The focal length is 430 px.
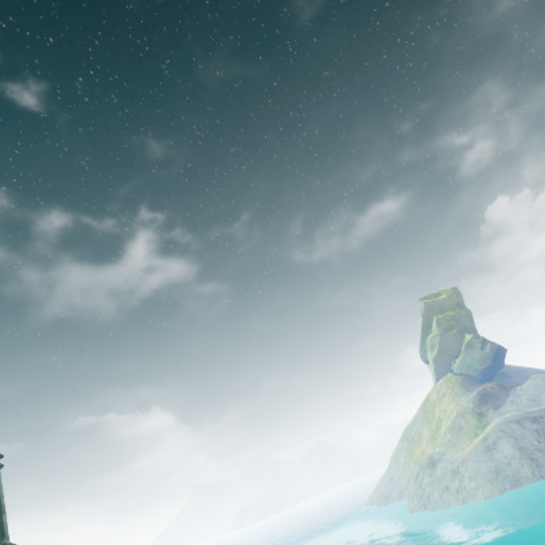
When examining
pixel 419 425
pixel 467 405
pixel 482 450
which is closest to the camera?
pixel 482 450

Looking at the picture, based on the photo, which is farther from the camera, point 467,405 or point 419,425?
point 419,425

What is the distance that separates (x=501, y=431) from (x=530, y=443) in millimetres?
2511

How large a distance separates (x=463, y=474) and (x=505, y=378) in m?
28.2

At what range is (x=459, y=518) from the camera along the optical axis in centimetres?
3211

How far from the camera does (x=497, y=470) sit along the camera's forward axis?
32818 mm

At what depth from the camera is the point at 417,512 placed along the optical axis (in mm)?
38353

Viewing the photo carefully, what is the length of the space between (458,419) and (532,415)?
28.9 feet

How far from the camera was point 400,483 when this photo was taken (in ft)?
188

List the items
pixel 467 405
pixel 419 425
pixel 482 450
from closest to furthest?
1. pixel 482 450
2. pixel 467 405
3. pixel 419 425

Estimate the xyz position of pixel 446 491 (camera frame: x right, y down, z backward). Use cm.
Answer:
(1493, 1919, -3565)

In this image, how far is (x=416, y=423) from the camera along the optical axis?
208ft

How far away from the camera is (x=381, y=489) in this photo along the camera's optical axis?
63.7 m

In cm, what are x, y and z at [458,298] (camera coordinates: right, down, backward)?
(2971, 484, -7005)

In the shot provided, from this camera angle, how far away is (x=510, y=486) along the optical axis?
31015 millimetres

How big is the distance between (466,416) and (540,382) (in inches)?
298

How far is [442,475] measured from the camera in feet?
122

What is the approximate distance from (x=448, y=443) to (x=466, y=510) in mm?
10117

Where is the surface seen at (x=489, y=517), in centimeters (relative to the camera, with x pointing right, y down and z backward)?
(1554, 1782, -2960)

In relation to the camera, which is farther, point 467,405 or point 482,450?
point 467,405

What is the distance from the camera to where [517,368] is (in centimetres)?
6077

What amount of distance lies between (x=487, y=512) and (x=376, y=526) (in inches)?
1055
